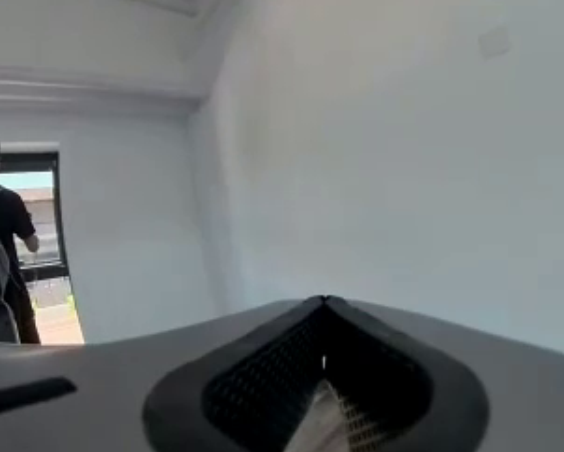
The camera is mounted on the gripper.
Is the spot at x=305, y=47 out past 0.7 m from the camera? Yep
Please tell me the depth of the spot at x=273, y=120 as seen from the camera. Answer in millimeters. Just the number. 1445
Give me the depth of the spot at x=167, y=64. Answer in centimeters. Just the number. 209.3
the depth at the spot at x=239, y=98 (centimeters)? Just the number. 165.3
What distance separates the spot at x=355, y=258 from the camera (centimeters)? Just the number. 123.1
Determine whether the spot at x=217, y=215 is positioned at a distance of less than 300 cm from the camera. Yep
